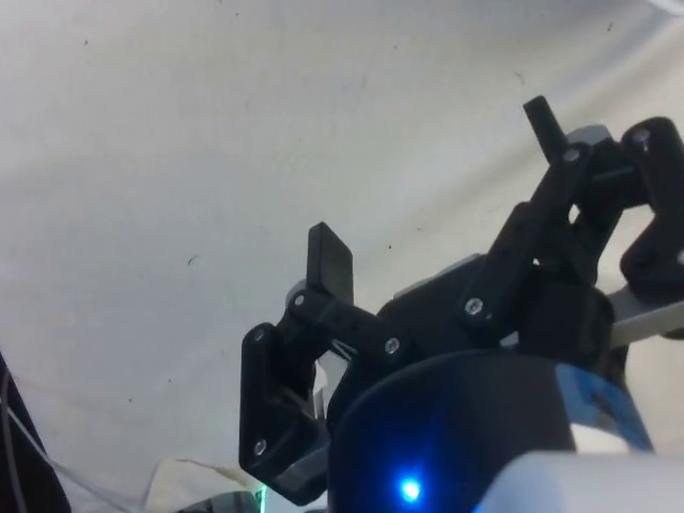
- depth of the surface at (120, 258): 25.4 inches
- depth of the surface at (95, 55): 21.0 inches
- depth of the surface at (454, 114): 22.1 inches
- depth of the surface at (619, 122): 22.3 inches
- depth of the surface at (144, 75): 21.4 inches
- depth of the surface at (169, 369): 28.8 inches
- the surface at (619, 122) / the surface at (454, 114) distance: 5.6 inches
